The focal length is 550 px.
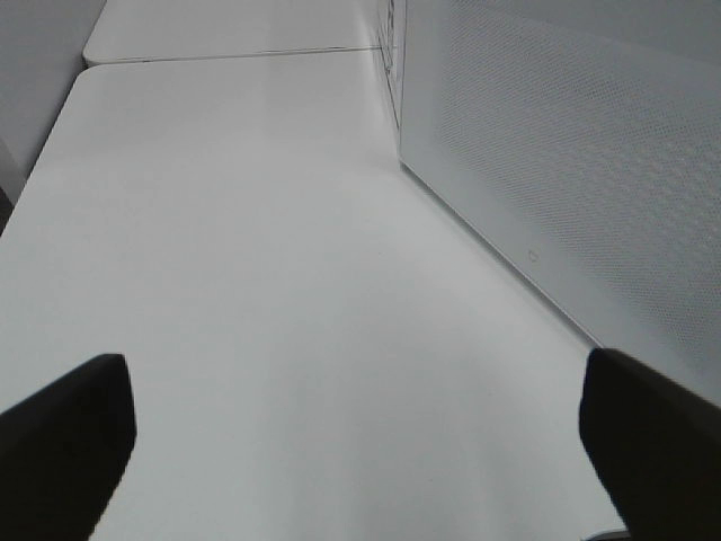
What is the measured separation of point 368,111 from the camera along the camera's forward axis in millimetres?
469

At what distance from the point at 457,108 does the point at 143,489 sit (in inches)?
10.75

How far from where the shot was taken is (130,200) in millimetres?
413

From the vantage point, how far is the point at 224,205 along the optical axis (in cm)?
40.4

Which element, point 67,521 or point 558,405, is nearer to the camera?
point 67,521

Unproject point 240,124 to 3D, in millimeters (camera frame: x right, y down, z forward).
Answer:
(-98, -102, 466)

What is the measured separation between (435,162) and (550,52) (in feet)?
0.433

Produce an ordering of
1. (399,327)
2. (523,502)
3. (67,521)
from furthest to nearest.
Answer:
(399,327), (523,502), (67,521)

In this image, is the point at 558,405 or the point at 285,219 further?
the point at 285,219

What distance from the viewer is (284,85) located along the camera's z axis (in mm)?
500

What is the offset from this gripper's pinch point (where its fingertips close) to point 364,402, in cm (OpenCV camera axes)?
(0.3, 5.2, 17.8)

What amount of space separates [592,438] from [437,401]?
0.185 metres

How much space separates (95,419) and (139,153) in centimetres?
38.2

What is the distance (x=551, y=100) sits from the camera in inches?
10.77

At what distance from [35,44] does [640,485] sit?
524 mm

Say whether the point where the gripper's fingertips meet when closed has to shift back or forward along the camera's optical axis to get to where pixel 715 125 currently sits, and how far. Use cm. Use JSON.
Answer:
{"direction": "forward", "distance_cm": 8.5}

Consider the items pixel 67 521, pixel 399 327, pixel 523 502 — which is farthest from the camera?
pixel 399 327

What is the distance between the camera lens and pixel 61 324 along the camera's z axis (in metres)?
0.343

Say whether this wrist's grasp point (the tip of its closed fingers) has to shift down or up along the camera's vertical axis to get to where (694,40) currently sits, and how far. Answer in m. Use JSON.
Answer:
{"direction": "up", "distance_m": 0.105}

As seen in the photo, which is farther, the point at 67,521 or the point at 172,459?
the point at 172,459

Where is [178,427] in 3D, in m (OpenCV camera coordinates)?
(-0.095, 0.096, 0.296)

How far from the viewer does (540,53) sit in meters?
0.269

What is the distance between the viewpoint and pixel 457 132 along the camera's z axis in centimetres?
35.2

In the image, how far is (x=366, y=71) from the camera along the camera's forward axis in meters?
0.508

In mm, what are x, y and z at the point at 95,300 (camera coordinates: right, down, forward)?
(-166, 34, 354)

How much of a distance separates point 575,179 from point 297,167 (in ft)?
0.708

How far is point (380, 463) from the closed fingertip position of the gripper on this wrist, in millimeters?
175
